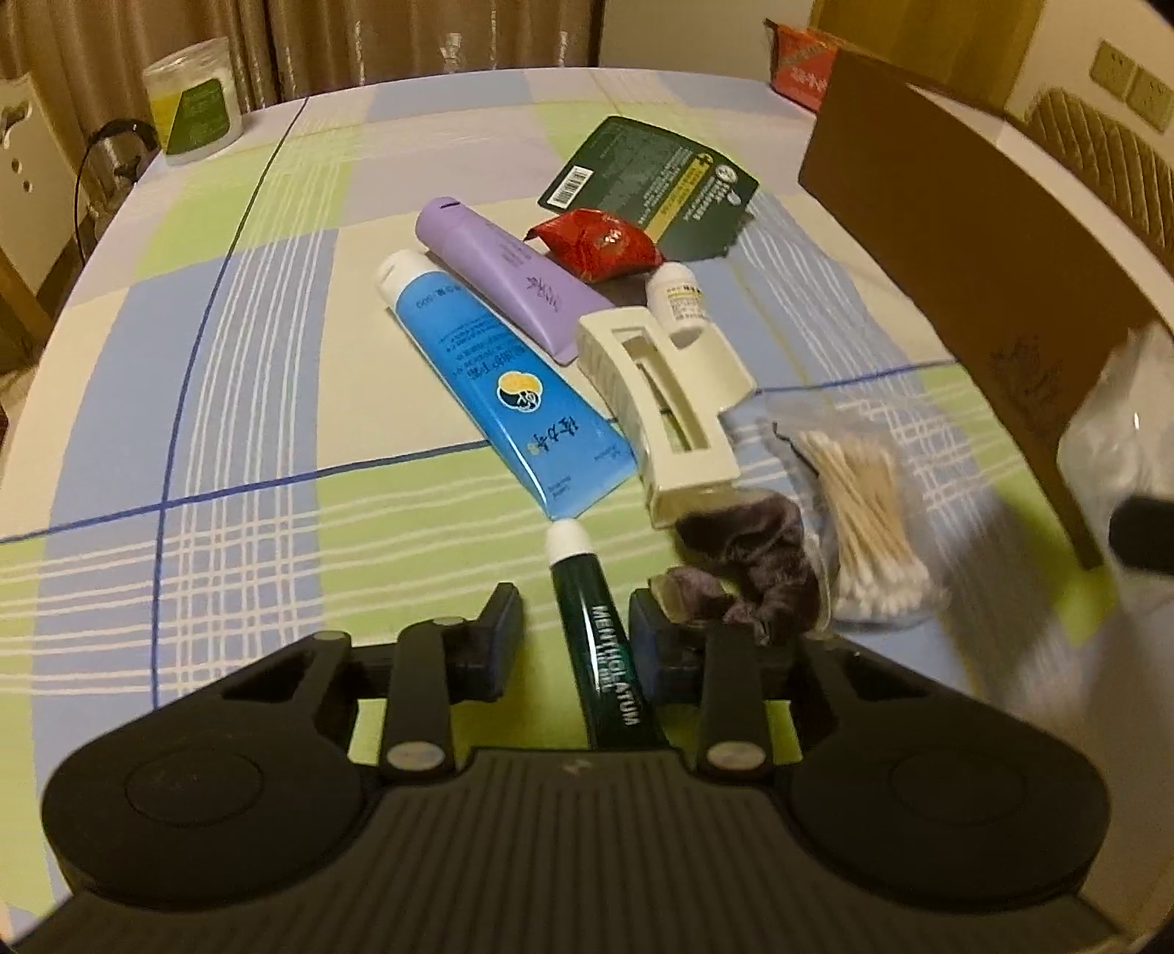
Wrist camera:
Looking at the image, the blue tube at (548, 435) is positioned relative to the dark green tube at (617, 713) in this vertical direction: up.
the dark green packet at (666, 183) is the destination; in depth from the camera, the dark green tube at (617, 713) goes farther
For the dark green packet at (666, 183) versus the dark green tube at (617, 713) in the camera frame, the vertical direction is up.
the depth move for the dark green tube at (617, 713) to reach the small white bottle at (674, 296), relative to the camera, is farther
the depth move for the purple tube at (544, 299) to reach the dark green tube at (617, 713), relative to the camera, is closer
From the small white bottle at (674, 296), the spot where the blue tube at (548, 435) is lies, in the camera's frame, 5 cm left, 6 cm down and 2 cm back.
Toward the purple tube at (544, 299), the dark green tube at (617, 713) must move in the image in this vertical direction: up.
